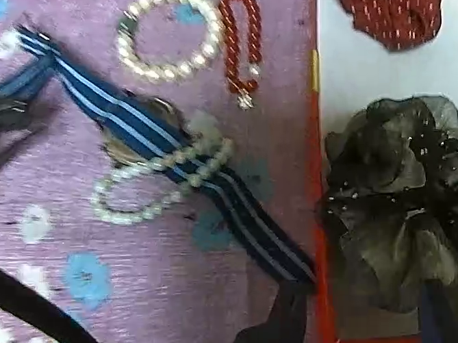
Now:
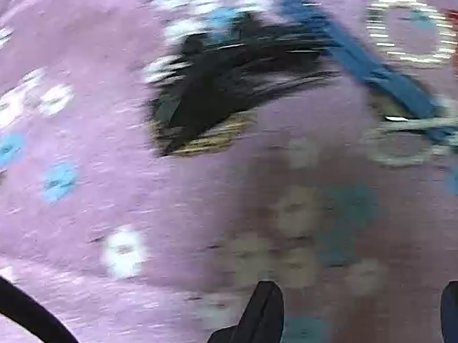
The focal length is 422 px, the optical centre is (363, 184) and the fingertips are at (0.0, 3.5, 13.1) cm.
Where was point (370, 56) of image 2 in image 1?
[112, 81]
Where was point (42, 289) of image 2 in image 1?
out of view
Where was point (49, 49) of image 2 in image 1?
out of view
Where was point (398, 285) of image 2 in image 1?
out of view
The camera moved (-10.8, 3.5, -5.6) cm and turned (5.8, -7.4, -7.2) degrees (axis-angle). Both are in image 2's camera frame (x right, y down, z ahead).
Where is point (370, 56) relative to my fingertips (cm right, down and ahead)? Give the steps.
Match in image 1: (112, 81)
Lens distortion: too large to triangulate
Depth by eye ≈ 26.3 cm
Right of the camera ≈ 0.4 cm
Down from the camera ≈ -8.2 cm
From the fingertips = (right, down, depth) − fingertips = (0.4, -8.2, 26.3) − (0.0, 3.5, 13.1) = (0.4, -11.7, 13.2) cm
Would closing now pinch that exact spot? no
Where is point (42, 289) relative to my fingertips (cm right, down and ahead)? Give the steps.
Match in image 1: out of view, so can't triangulate
Depth by eye ≈ 16.4 cm
Right of the camera ≈ -16.4 cm
Down from the camera ≈ 5.4 cm
From the fingertips = (right, down, depth) − fingertips = (-16.4, 5.4, 16.4) − (0.0, 3.5, 13.1) = (-16.4, 1.9, 3.3) cm
Would closing now pinch that exact spot? no
